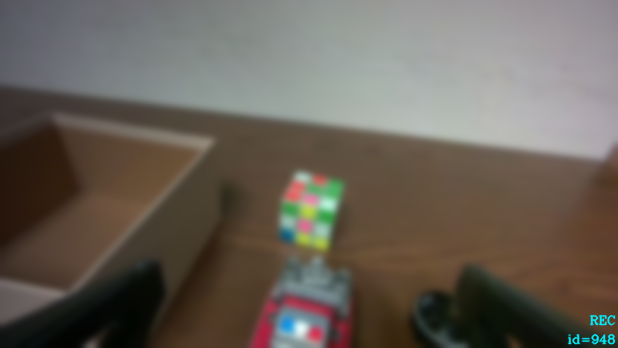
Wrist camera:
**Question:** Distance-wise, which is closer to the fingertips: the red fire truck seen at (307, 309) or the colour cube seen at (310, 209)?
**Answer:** closer: the red fire truck

